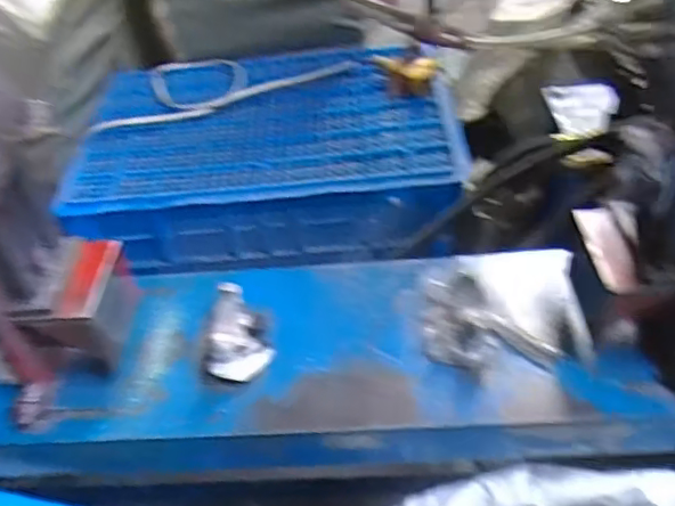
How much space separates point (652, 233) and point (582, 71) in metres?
0.767

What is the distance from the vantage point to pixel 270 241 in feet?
3.467

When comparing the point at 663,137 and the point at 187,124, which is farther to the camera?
the point at 187,124

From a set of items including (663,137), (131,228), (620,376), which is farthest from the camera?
(131,228)

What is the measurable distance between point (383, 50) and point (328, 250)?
42.1 centimetres

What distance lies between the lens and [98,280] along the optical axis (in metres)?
0.548

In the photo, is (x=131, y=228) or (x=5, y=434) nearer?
(x=5, y=434)

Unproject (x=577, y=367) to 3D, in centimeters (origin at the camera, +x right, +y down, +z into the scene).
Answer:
(20.8, 9.9, 56.5)

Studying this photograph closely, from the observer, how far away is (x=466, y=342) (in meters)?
0.572

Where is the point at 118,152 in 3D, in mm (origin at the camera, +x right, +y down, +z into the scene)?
(-360, -165, 1067)

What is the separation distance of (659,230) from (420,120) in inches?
23.77

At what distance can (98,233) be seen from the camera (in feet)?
3.305

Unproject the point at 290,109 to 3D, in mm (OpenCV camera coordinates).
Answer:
(-83, -250, 1137)

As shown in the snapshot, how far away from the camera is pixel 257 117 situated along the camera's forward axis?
3.697 feet

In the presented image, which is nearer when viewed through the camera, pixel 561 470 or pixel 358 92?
pixel 561 470

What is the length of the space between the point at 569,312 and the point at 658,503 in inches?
6.92

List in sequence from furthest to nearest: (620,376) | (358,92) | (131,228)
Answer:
(358,92) → (131,228) → (620,376)

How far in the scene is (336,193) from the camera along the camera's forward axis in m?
0.998

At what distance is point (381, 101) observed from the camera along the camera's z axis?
1.129 m

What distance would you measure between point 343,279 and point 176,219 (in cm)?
44.4

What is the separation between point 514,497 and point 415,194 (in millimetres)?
584

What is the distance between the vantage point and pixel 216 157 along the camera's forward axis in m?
1.058

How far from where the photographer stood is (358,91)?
1.156m
